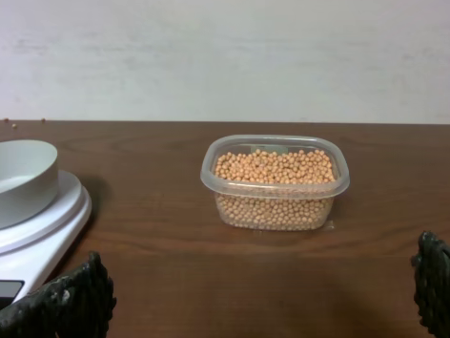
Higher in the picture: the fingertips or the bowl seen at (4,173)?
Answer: The bowl seen at (4,173).
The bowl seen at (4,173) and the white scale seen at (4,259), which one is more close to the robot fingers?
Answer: The white scale.
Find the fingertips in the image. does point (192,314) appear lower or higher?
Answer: Lower.
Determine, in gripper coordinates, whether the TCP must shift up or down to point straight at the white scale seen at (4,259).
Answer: Down.
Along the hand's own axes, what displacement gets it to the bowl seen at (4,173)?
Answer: 29.2 cm to the left / 8.6 cm down / 24.8 cm forward.
